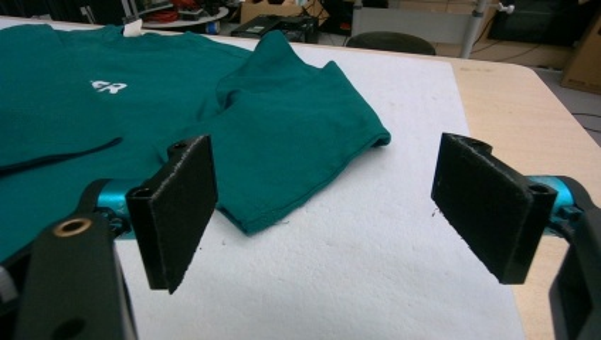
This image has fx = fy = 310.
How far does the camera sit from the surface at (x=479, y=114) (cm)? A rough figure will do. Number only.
30

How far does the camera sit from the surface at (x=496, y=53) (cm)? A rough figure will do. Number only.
192

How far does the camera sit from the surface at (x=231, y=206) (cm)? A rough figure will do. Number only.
17

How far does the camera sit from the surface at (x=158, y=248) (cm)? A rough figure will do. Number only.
7

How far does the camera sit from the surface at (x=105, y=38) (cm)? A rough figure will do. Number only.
40

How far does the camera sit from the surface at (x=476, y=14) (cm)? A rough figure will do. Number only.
146

